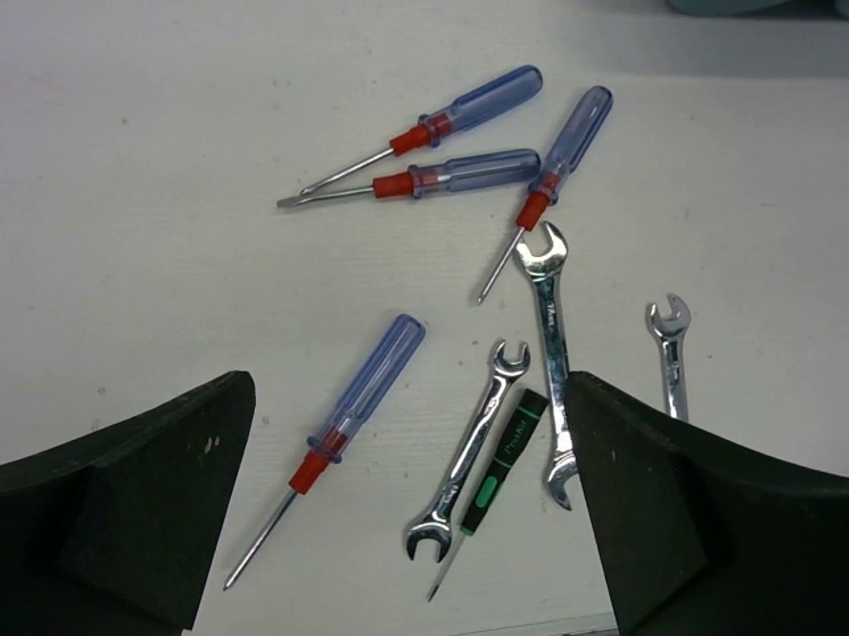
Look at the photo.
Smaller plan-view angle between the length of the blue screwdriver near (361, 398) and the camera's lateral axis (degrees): 54°
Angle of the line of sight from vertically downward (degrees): 9°
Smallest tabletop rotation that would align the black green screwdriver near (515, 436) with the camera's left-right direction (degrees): 62°
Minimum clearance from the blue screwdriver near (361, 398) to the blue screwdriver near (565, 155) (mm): 37 millimetres
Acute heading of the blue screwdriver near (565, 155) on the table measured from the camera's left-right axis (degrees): 58°
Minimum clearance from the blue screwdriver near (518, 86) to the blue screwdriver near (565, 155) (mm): 25 millimetres
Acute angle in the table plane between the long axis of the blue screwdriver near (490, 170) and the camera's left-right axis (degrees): 12°
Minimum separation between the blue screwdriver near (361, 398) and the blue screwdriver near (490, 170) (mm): 67 millimetres
